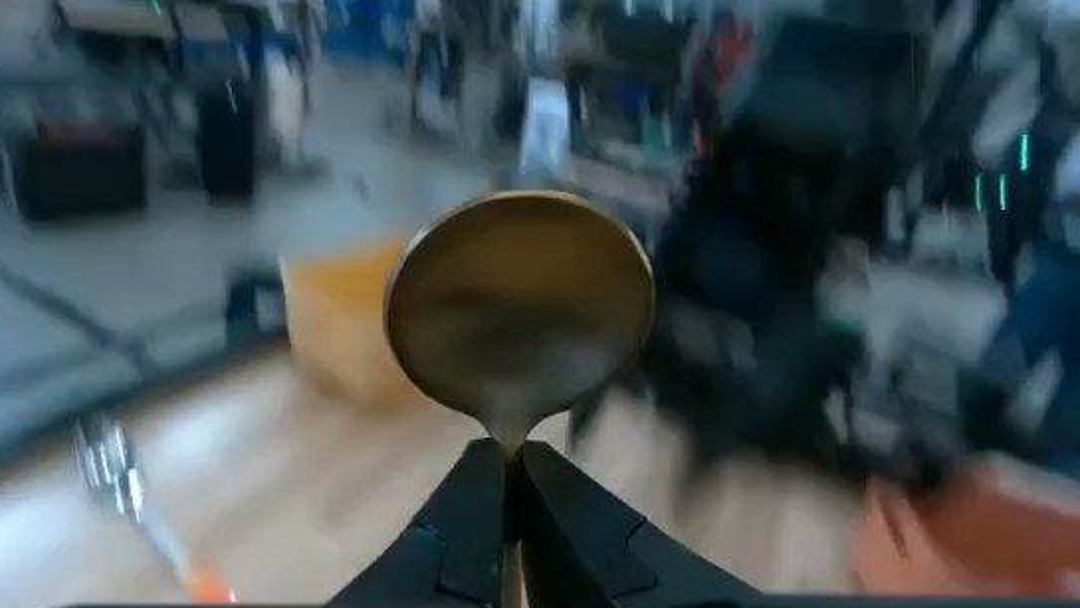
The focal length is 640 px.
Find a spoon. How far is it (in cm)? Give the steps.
Position in the image: (518, 296)
Edges: (432, 397), (601, 212)
Apparent size = √((601 − 432)² + (397 − 212)²) = 251 px
Physical size ≈ 4.2 cm
Distance = focal length × physical size ÷ apparent size = 640 × 4.2 ÷ 251 = 10.7 cm
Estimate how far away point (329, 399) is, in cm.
53.2
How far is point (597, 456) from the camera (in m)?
0.532
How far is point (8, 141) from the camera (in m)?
2.626
